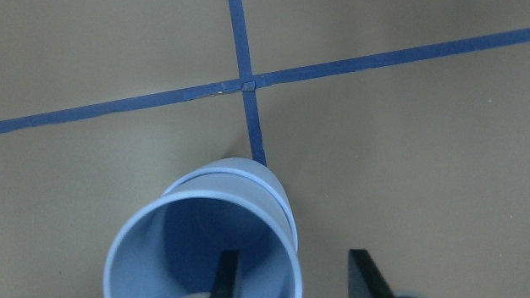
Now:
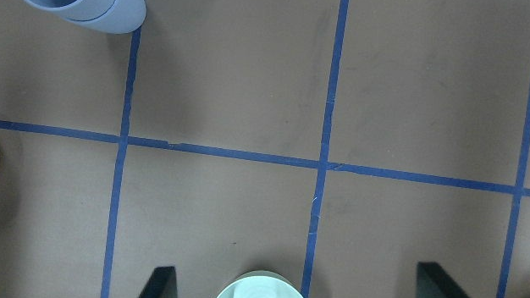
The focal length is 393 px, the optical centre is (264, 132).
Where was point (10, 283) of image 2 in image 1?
out of view
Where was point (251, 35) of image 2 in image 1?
[445, 174]
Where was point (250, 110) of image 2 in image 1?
[472, 283]
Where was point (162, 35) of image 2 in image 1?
[309, 212]
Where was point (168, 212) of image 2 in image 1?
out of view
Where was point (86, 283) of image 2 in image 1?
out of view
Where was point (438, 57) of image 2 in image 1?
out of view
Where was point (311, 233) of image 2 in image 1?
out of view
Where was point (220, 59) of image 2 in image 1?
[406, 223]
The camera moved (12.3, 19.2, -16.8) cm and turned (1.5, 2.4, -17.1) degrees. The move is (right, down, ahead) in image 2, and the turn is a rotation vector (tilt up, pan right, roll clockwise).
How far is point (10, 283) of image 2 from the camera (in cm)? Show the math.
Same point in image 1: out of view, so can't triangulate
Estimated depth: about 48.7 cm
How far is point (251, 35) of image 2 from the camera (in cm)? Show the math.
Same point in image 1: (445, 174)
Lens distortion: small
With the camera's turn undone = (445, 174) rotated by (-1.5, -2.4, 17.1) degrees = (405, 232)
Disparity in y = 232 - 35 = 197 px
Pixels from centre = 232 - 132 = 100 px
Depth = (focal length * move down - pixels from centre * move ahead) / disparity = (393 * 19.2 - 100 * (-16.8)) / 197 = (7545.6 - (-1680)) / 197 = 9225.6 / 197 = 46.8 cm
